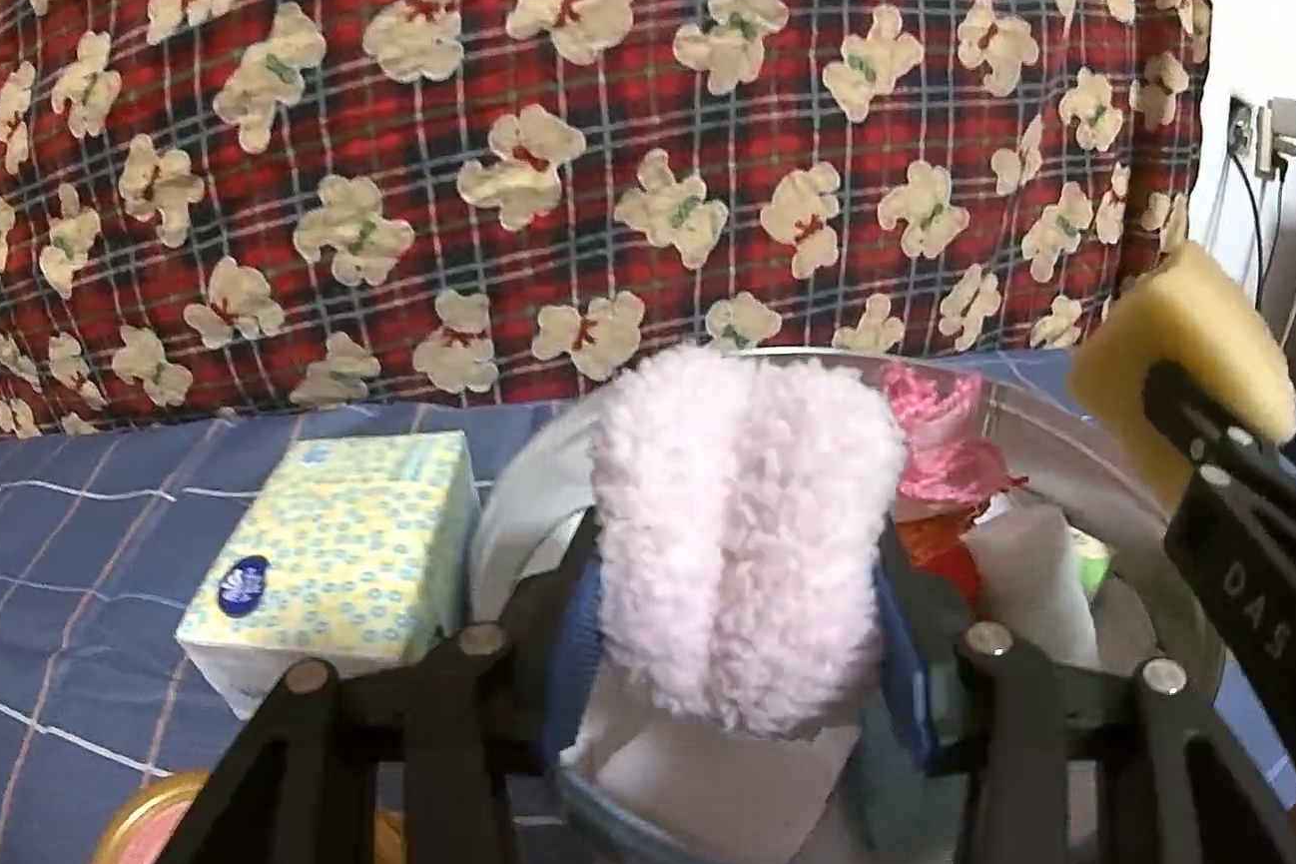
Would pushing the fluffy pale pink plush roll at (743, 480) away from the tissue pack send it rightward in this image?
yes
If I poke the left side of the tissue pack, as seen in the image, does it move closer to the fluffy pale pink plush roll?
yes
If the rule is 'grab the tissue pack unless it is closer to the camera than the fluffy pale pink plush roll', should the tissue pack be grabbed?
yes
If the fluffy pale pink plush roll were moved to exactly where the tissue pack is, would it look smaller in the photo?
yes
